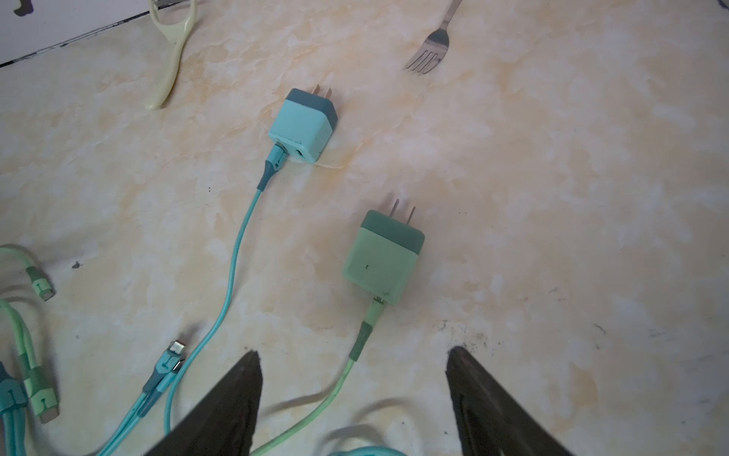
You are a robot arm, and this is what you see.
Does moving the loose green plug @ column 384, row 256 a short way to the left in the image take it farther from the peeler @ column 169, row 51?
No.

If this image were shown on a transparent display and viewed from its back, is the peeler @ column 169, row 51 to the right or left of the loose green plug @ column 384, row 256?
Right.

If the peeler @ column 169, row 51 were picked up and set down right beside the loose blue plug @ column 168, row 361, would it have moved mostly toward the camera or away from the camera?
Toward the camera.

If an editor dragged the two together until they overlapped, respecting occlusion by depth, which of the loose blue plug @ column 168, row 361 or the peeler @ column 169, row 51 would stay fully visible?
The loose blue plug.

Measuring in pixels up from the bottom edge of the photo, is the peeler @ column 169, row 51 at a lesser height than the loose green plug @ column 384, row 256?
No.

